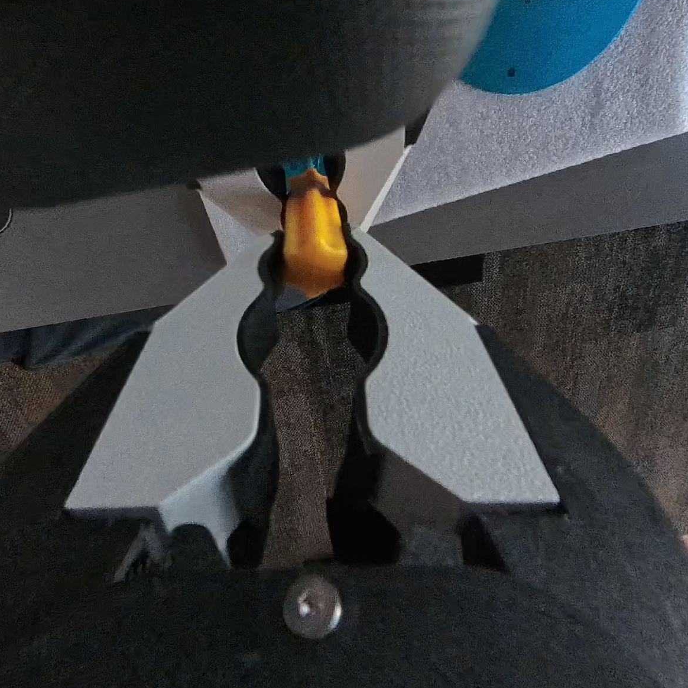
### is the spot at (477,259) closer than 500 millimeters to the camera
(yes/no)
no

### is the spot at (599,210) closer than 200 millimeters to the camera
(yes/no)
no

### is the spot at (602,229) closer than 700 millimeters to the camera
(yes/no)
yes

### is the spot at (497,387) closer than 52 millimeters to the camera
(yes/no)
no

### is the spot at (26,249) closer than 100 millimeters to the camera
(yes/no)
no

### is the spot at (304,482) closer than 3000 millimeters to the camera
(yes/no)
yes

